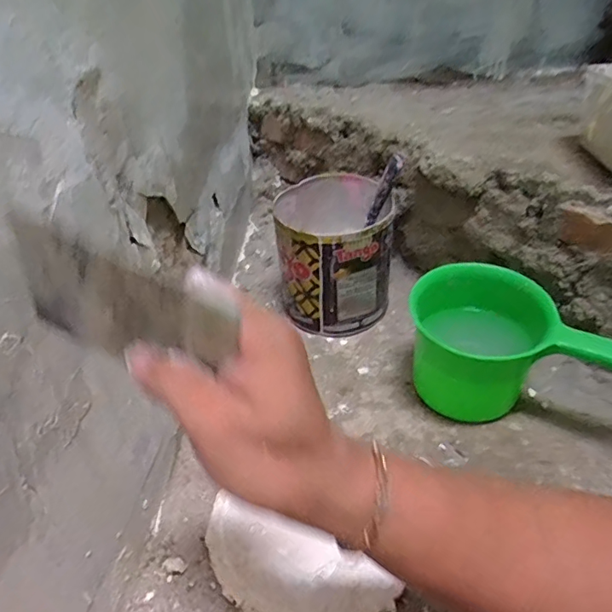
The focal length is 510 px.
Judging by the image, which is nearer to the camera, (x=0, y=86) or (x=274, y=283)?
(x=0, y=86)

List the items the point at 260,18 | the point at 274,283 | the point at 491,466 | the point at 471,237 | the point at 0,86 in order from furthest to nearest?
the point at 260,18 > the point at 274,283 > the point at 471,237 > the point at 491,466 > the point at 0,86

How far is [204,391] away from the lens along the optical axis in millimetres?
206

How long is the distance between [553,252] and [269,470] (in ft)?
1.502

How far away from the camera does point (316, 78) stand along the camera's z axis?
35.96 inches

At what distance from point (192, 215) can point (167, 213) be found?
62mm

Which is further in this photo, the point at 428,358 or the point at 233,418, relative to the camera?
the point at 428,358

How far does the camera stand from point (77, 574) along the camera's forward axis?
324 millimetres

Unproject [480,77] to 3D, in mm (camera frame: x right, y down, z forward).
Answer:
(297, -390, 872)

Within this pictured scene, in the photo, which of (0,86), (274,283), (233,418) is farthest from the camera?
(274,283)

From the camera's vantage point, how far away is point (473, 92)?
0.844 meters

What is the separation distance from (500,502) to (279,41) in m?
0.839

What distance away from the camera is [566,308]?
0.549m

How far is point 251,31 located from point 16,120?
0.681 metres

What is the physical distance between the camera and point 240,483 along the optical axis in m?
0.205

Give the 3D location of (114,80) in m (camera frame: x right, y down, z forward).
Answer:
(-0.143, -0.169, 0.383)

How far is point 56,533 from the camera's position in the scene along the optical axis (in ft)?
0.977

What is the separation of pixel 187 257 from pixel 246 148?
350 mm

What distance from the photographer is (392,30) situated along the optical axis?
861 mm

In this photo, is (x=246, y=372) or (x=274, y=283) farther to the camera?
(x=274, y=283)

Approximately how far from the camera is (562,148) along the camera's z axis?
61.5 cm

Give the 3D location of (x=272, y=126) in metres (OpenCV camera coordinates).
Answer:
(-0.056, -0.299, 0.852)

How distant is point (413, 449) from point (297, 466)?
344 millimetres
